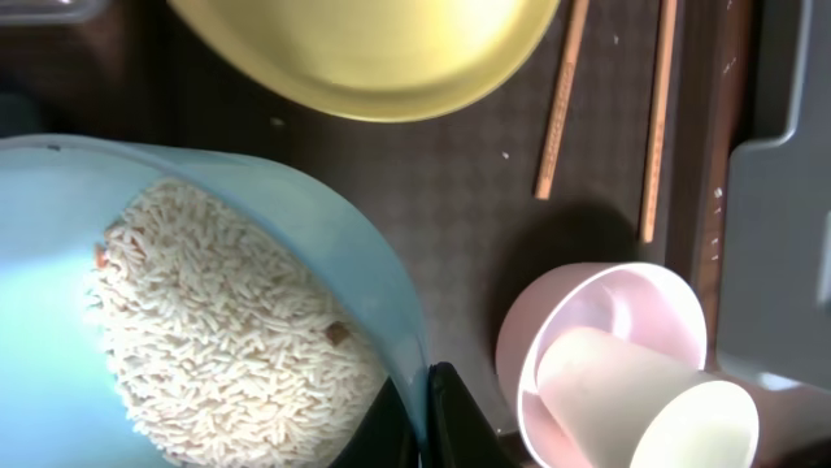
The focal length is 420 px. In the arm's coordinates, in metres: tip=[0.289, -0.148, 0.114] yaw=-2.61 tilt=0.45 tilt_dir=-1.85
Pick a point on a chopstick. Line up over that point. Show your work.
Chopstick: pixel (543, 182)
Where the gripper would land: (336, 267)
Offset right in the picture ≈ 0.112 m
Offset up in the picture ≈ 0.041 m
Picture right, in the arm's axes = (cos(yaw), sin(yaw)) = (cos(-2.61), sin(-2.61)) = (-0.862, -0.507)
Picture up, in the arm's axes = (-sin(yaw), cos(yaw)) = (0.507, -0.862)
Move = offset right × picture right + offset up × picture up = 0.112 × (-0.862, -0.507) + 0.041 × (0.507, -0.862) = (-0.076, -0.092) m
Target = tip + move = (0.289, -0.148) + (-0.076, -0.092) = (0.213, -0.240) m
Length of the move = √((-0.076)² + (-0.092)²) = 0.119 m
Lined up to begin with (within 0.02 m)? 0.119 ≥ 0.02, so no
